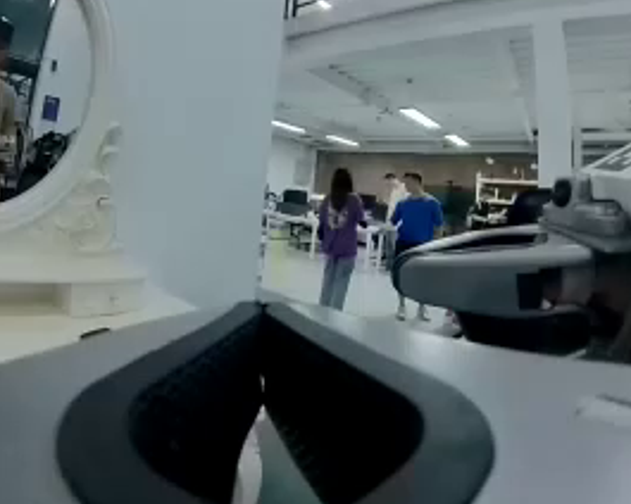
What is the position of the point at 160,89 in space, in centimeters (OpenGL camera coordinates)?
(-41.7, 42.3, -83.3)

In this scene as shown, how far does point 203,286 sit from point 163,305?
0.941ft

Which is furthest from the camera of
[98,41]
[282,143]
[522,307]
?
[282,143]

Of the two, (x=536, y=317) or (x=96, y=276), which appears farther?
(x=96, y=276)

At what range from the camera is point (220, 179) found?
3.629 feet

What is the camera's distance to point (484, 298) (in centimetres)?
20.1

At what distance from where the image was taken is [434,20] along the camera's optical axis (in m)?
2.638

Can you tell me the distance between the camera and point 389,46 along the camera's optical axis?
300.6cm

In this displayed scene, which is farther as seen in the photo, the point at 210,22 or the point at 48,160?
the point at 210,22

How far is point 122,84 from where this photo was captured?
28.84 inches

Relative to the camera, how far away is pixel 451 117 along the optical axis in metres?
5.225

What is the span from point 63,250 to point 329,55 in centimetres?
341.9

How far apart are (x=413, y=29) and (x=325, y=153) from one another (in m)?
2.635

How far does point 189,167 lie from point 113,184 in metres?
0.250

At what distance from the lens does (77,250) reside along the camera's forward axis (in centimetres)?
75.0

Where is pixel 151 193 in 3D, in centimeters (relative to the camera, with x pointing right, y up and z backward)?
(-43.9, 13.9, -89.7)

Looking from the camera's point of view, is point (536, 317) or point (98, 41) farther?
point (98, 41)

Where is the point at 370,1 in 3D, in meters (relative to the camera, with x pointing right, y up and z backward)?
(0.607, 2.335, -2.858)

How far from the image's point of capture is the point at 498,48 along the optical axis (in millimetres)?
2864

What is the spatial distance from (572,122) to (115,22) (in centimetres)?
290.0

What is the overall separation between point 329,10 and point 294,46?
62.1cm

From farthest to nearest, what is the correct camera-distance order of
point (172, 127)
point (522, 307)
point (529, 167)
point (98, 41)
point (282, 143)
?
point (529, 167), point (282, 143), point (172, 127), point (98, 41), point (522, 307)

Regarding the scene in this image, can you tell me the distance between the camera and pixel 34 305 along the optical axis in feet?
2.149
